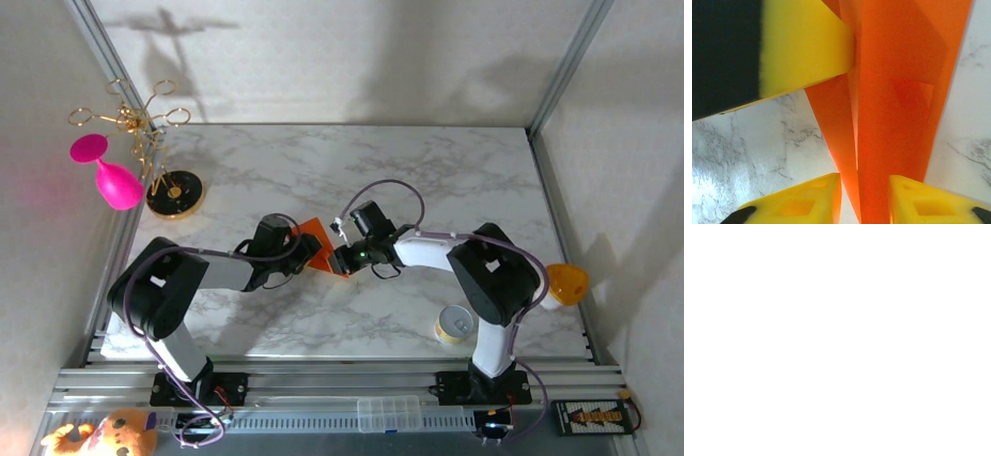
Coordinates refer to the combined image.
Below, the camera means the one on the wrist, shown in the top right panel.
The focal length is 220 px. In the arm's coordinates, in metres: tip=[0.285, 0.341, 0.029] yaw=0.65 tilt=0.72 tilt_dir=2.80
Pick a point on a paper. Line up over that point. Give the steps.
Paper: pixel (903, 75)
Spot straight below the gripper: (877, 179)
Gap right in the image ≈ 0.014 m
Gap up in the image ≈ 0.048 m
Image right, in the arm's axes = (cos(yaw), sin(yaw)) = (cos(0.65), sin(0.65)) = (0.796, 0.605)
Image up, in the arm's axes = (-sin(yaw), cos(yaw)) = (-0.605, 0.796)
Move = gap right × image right + gap up × image up = 0.014 × (0.796, 0.605) + 0.048 × (-0.605, 0.796) = (-0.018, 0.047) m
Goal = tip + move = (0.285, 0.341) + (-0.018, 0.047) = (0.267, 0.388) m
Length of the move = √((-0.018)² + 0.047²) = 0.050 m
Already lined up (within 0.02 m)? 0.050 ≥ 0.02, so no
